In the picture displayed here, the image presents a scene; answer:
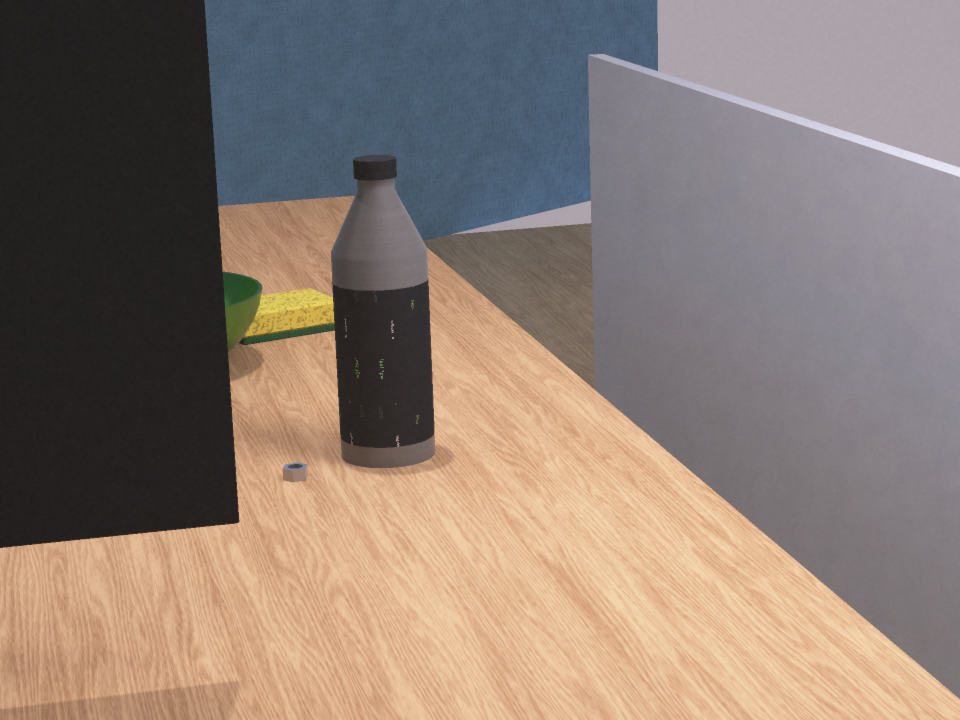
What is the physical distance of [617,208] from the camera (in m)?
2.501

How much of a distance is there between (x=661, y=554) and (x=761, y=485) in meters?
0.877

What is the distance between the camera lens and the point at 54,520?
3.500ft

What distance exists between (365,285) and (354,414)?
0.095 m

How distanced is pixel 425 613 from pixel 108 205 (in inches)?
11.96

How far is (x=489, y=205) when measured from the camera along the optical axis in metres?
6.404

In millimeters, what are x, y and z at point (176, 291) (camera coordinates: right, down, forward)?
(-156, -35, 1052)

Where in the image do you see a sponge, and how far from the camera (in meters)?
(291, 316), 1.813 meters

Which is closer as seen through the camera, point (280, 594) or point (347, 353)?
point (280, 594)

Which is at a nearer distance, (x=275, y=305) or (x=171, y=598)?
(x=171, y=598)

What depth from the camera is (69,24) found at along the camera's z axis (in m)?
1.008

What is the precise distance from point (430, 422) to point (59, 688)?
434 mm

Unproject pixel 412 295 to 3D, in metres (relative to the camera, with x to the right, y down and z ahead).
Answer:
(-0.047, -0.045, 1.414)

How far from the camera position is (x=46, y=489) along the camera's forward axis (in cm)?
106.2

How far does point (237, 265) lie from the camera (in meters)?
2.133

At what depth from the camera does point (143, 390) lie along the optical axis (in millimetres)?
1061

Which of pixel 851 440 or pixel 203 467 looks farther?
pixel 851 440

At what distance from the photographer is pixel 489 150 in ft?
20.887
